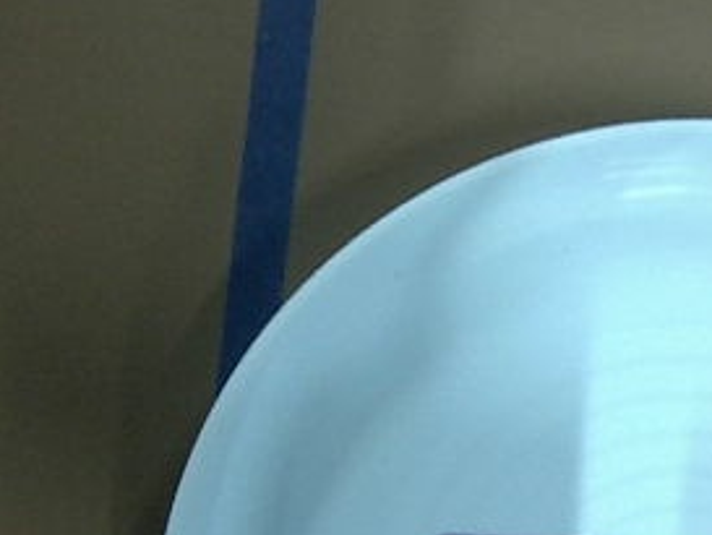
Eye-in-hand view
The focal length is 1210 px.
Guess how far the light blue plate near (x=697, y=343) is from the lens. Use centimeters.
22cm.
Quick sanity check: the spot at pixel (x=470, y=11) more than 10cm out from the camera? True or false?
True.
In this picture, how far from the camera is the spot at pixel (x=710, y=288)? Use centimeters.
22cm.
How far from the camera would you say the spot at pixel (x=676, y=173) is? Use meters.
0.21m.
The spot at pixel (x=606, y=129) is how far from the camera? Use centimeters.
21cm.
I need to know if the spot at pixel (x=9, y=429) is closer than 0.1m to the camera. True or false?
False.
